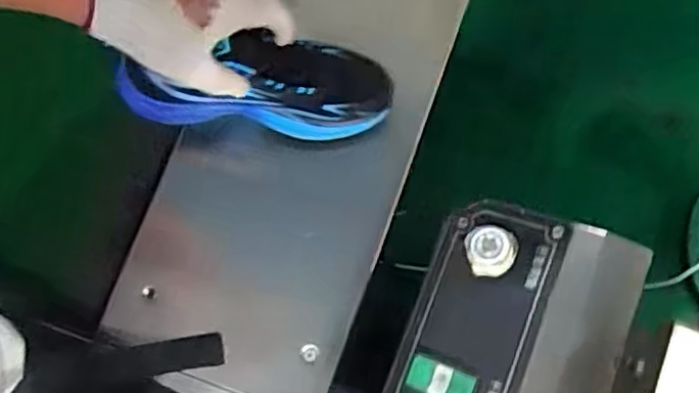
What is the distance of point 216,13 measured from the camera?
0.53m

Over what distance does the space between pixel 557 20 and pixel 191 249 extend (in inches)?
36.83

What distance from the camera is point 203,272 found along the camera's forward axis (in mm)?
865

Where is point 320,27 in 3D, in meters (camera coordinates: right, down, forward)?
(-0.032, -0.185, 0.741)

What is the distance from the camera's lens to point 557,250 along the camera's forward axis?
20.82 inches

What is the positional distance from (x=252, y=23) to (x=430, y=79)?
235 mm

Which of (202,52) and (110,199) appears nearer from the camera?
(202,52)

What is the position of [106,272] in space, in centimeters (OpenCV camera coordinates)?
(-26.5, 8.3, 74.1)

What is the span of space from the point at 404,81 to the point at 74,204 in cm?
37.7

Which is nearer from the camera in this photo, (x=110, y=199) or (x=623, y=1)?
(x=110, y=199)

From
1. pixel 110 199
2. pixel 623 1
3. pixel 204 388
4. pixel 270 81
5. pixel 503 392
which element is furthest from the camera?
pixel 623 1

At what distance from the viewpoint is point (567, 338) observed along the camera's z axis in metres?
0.53

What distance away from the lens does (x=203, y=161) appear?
856mm

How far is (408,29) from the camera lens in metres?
0.72

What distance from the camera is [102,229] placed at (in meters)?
0.74

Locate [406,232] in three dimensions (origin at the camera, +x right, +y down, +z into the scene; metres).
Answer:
(0.115, 0.073, 1.368)

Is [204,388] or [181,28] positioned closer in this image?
[181,28]

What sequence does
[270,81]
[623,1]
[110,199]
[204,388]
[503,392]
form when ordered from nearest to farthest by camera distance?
[503,392]
[270,81]
[204,388]
[110,199]
[623,1]

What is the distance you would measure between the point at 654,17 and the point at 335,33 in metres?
0.91

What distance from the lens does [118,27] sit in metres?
0.52

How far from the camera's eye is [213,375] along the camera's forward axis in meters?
0.68

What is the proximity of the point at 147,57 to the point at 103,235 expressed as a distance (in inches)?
10.63

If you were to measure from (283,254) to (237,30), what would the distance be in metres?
0.36
